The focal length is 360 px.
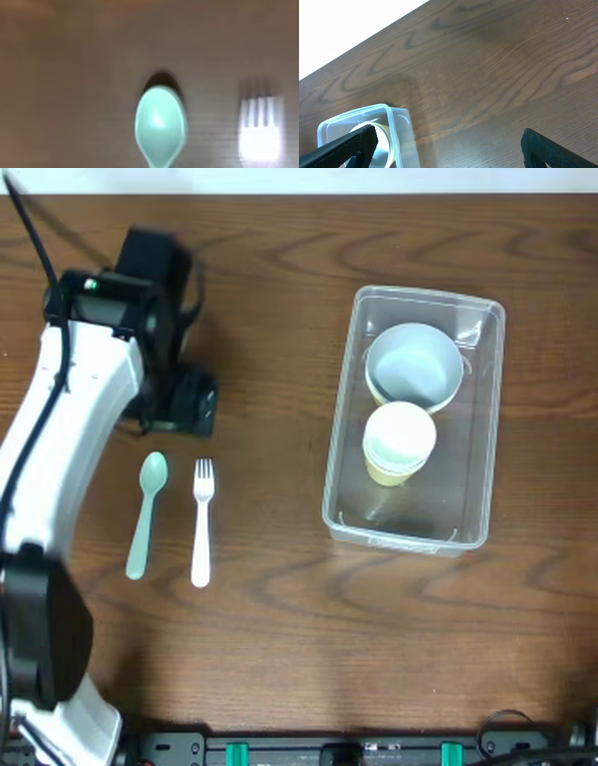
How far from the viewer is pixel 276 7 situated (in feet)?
0.660

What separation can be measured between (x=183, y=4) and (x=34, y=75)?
0.108 meters

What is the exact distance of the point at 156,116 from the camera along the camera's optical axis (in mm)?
222

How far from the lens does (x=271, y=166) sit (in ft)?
0.729

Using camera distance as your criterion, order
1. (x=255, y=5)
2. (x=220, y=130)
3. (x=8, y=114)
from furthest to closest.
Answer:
(x=8, y=114) > (x=220, y=130) > (x=255, y=5)

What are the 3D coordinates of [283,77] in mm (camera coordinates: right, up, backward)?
(81, 4, -210)

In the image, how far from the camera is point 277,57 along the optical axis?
20.8 cm

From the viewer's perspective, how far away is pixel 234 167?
23.1 centimetres

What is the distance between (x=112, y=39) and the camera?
8.79 inches

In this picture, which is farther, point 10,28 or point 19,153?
point 19,153

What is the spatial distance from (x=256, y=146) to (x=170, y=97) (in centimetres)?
6.4

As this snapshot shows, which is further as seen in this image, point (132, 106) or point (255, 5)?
point (132, 106)

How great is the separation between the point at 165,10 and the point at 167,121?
6.7cm

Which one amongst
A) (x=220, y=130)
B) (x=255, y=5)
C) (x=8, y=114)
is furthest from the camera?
(x=8, y=114)

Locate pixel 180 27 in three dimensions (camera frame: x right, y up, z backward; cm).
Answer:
(1.9, 3.3, -21.4)

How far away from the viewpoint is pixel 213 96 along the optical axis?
0.725 feet

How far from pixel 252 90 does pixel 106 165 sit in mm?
112

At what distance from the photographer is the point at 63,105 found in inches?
9.48

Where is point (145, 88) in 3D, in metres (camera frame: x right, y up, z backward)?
(-0.002, -0.003, -0.228)

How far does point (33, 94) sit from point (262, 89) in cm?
15.0

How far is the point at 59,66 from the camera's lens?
0.234m
